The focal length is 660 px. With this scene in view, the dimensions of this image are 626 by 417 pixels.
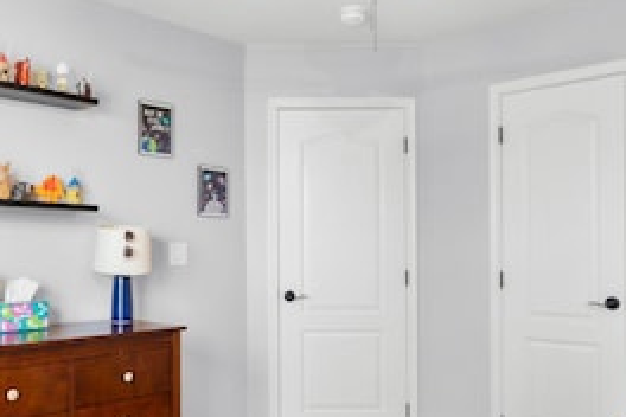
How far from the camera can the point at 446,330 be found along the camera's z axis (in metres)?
4.10

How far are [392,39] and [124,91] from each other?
1.72 m

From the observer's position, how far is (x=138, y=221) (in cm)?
347

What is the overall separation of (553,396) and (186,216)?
2.25 m

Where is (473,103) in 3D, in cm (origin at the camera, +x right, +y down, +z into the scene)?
(91, -61, 411)

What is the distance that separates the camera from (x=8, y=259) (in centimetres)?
286

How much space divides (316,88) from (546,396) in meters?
2.23

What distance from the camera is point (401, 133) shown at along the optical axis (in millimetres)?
4258

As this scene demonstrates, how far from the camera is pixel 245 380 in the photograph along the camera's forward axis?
3.99 m

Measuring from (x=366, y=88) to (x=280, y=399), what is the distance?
202cm

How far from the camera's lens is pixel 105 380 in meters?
2.65

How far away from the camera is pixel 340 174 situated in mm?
4188

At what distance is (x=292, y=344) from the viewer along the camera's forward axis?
13.4ft

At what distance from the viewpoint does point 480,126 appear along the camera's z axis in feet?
13.4

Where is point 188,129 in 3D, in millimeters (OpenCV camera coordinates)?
(-736, -451, 3769)

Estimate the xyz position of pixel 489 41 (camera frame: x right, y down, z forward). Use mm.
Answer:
(994, -959, 4088)

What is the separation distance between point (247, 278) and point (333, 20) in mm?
1586

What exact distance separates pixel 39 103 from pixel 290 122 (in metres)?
1.62
